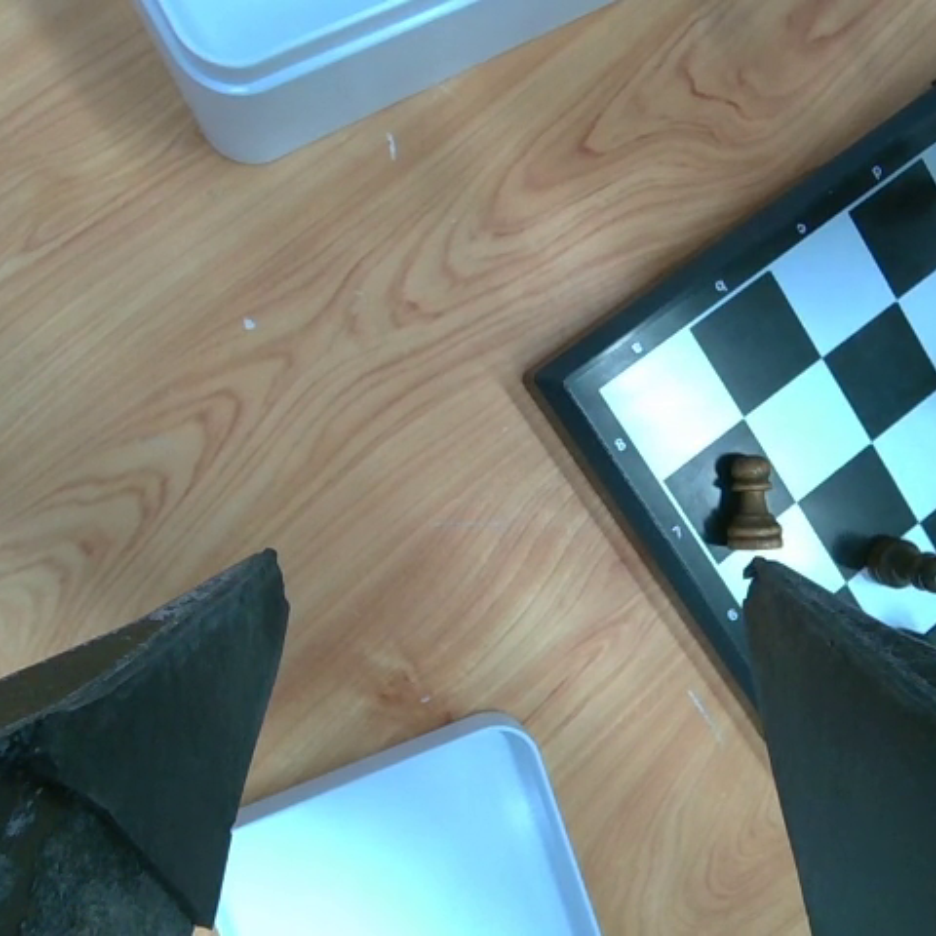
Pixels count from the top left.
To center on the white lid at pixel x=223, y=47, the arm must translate left.
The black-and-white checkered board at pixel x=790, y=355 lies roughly 14 centimeters from the fingertips.
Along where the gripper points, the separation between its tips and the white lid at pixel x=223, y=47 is 10 centimeters.
